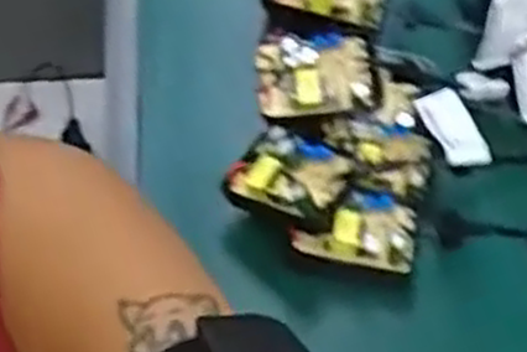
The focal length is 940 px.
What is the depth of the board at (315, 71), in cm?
44.7
